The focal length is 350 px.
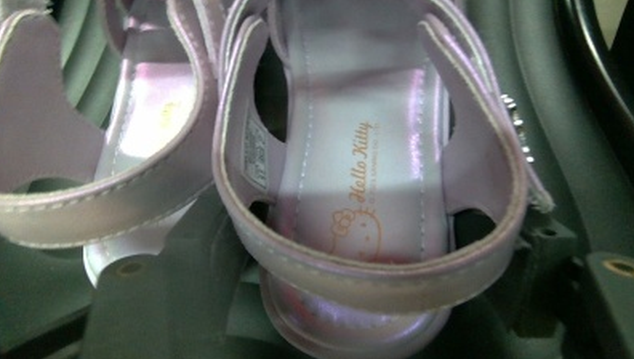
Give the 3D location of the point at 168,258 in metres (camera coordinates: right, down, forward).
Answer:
(-0.028, 0.015, 0.065)

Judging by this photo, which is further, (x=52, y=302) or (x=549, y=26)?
(x=549, y=26)

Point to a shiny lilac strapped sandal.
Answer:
(357, 183)

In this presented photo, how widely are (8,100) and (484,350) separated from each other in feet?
0.444

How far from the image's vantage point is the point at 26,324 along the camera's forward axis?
115 millimetres

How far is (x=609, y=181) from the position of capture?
110 millimetres

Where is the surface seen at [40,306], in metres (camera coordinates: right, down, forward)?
(-0.093, 0.043, 0.117)

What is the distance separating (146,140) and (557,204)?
0.477ft

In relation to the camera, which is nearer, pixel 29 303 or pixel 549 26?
pixel 29 303

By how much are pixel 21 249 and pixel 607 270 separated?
0.571 ft

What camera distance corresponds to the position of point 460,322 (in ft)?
0.294

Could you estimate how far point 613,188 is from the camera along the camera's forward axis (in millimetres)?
109

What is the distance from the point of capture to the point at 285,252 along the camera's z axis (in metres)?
0.062

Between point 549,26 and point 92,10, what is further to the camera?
point 92,10

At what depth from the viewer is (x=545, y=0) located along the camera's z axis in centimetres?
14.3

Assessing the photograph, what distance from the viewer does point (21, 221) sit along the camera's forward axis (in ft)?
0.231

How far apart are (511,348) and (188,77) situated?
5.56 inches

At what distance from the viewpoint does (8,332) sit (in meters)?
0.114
